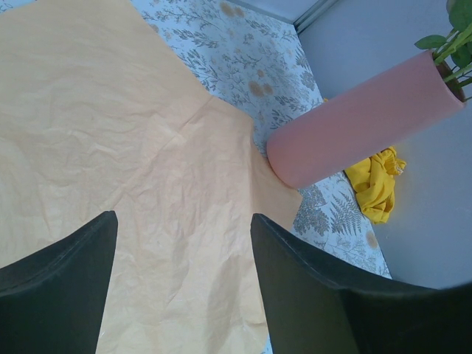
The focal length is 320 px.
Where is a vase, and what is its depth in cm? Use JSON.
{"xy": [404, 99], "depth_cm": 40.9}
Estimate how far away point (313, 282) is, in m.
0.08
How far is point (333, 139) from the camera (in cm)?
48.7
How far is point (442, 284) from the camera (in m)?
0.67
